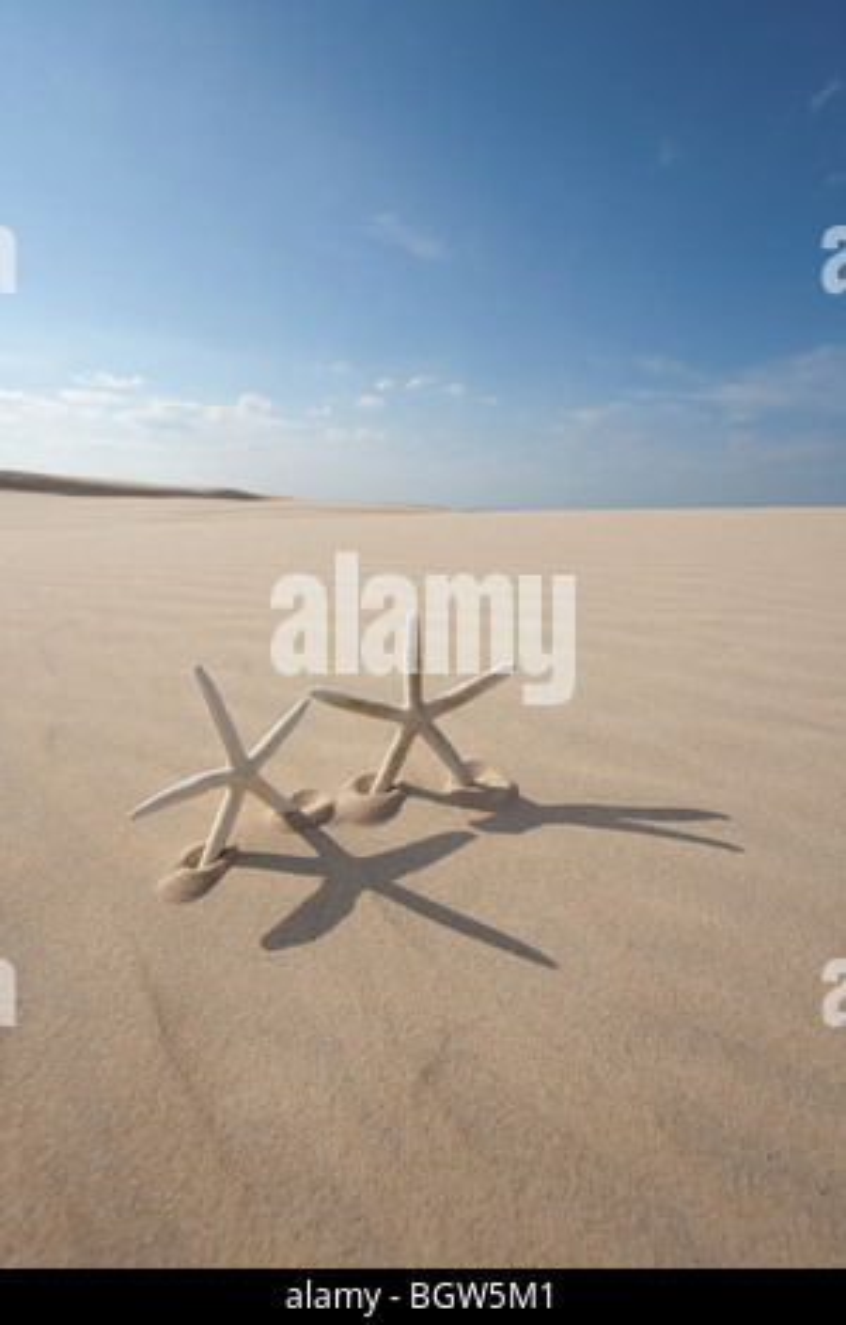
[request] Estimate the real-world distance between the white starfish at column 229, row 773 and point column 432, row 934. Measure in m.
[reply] 0.15
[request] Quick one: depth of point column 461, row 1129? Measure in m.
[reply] 0.28
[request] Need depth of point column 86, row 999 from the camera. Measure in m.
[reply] 0.32
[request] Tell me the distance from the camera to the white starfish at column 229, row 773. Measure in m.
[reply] 0.41
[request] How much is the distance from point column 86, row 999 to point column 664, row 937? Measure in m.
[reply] 0.27
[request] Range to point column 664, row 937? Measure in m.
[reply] 0.35
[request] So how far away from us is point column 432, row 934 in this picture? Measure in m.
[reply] 0.35
